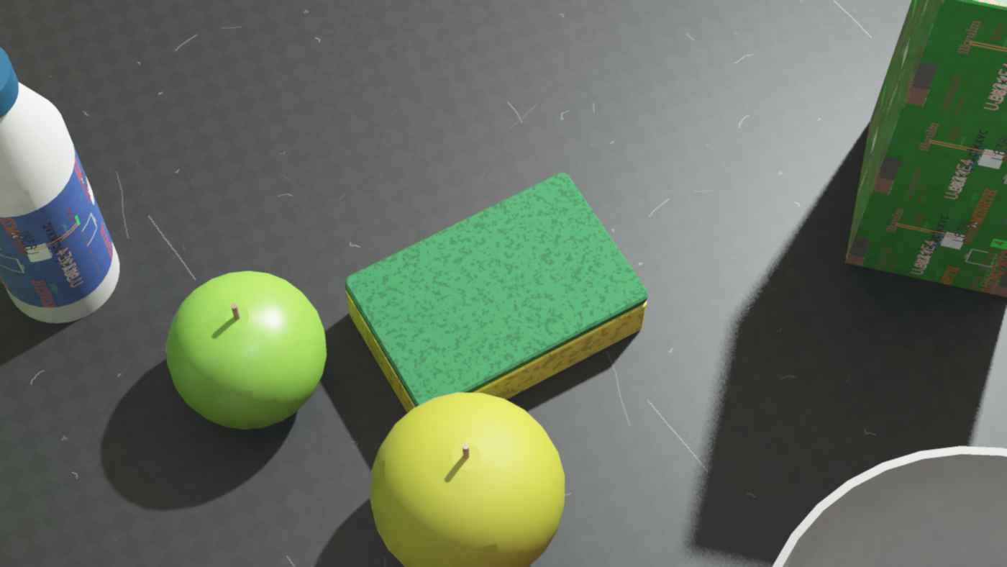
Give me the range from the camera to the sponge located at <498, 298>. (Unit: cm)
73.3

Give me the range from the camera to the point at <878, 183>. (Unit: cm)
71.5

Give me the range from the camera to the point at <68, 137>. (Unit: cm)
68.6

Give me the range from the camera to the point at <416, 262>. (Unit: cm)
74.1

